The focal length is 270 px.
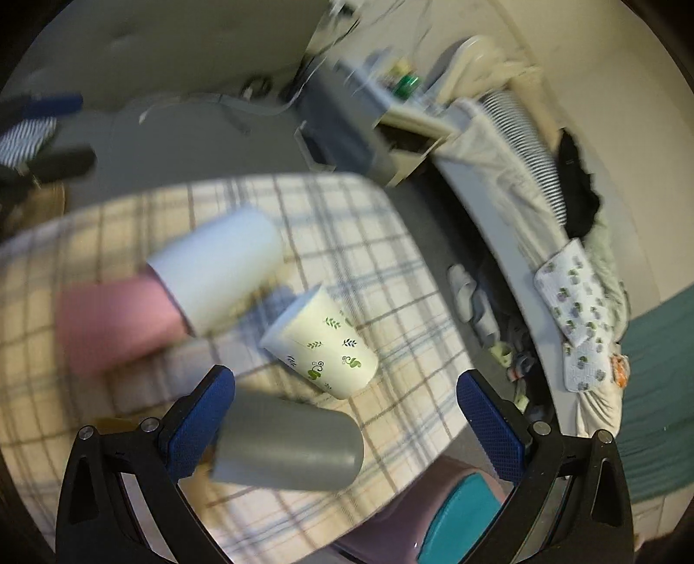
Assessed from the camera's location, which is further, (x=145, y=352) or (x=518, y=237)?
(x=518, y=237)

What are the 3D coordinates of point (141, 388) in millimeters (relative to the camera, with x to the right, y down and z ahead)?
(-166, 78, 158)

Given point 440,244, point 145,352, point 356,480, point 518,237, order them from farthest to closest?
point 440,244, point 518,237, point 356,480, point 145,352

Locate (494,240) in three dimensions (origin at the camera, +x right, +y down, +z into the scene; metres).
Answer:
(0.673, -0.234, 1.072)

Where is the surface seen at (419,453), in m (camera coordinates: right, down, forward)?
(0.082, 0.183, 0.256)

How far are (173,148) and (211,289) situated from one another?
54.5 cm

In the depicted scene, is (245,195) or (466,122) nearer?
(245,195)

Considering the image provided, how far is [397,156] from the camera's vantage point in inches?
42.44

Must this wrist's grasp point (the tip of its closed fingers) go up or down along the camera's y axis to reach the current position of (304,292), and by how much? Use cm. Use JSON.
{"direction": "up", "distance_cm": 3.6}

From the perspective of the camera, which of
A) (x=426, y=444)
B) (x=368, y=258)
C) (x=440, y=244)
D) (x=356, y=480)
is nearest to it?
(x=356, y=480)

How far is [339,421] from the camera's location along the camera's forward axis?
6.90 inches

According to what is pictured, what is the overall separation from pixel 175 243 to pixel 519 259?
4.018 feet

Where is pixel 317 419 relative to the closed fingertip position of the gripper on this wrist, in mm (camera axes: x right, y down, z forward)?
(-21, 50, 37)

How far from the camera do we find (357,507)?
0.199 metres

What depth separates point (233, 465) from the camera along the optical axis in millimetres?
126

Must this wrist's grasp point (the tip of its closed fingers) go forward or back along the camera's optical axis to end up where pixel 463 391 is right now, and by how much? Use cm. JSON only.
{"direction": "back", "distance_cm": 3.1}

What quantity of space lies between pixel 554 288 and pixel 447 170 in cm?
75.3

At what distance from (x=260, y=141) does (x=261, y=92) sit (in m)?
0.258

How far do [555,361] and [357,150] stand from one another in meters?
1.212

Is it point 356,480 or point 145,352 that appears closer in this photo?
point 145,352

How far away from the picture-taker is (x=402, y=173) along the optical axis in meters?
1.231

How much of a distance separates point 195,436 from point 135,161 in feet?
2.089

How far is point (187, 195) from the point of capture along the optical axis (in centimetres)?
24.1

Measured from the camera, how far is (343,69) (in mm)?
774

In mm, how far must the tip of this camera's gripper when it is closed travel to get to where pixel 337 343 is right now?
68

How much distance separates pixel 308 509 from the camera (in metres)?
0.181

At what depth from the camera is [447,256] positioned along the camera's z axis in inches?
51.63
